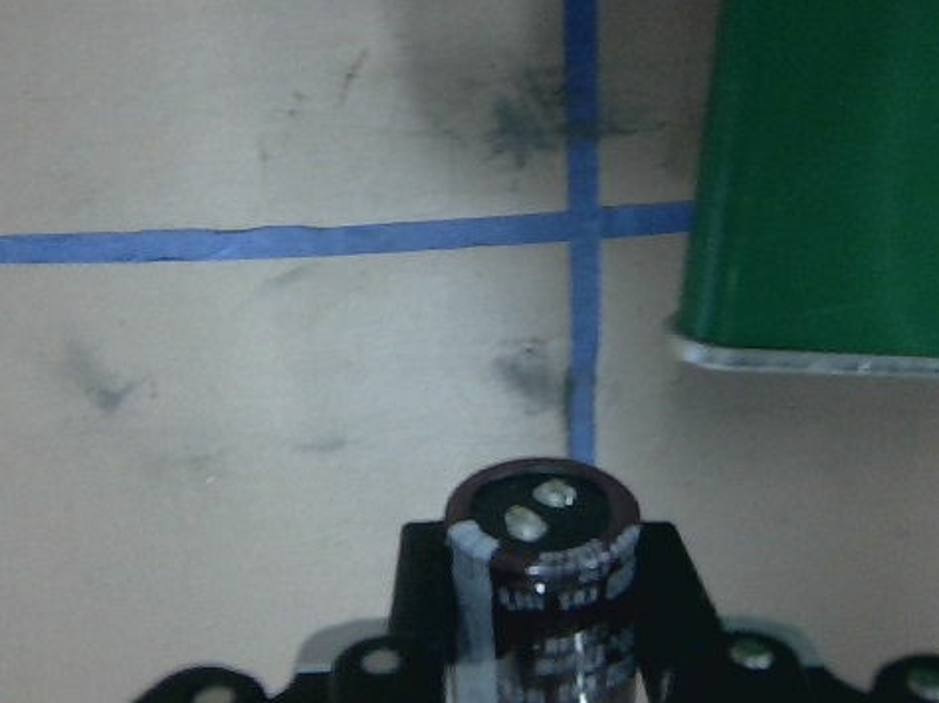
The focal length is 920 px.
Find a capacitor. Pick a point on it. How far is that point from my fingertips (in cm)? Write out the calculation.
Where the fingertips would meet: at (535, 579), depth: about 16.0 cm
Capacitor: at (541, 529), depth: about 13.7 cm
Ahead = object depth - fingertip depth = 13.7 - 16.0 = -2.3 cm
Right of the fingertips: about -0.1 cm
Down from the fingertips: about -1.6 cm
Total distance = sqrt(ahead^2 + right^2 + down^2) = sqrt((-2.3)^2 + (-0.1)^2 + (-1.6)^2) = 2.8 cm
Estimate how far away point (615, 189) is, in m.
0.293
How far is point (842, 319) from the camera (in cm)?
22.8
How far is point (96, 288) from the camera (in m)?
0.307
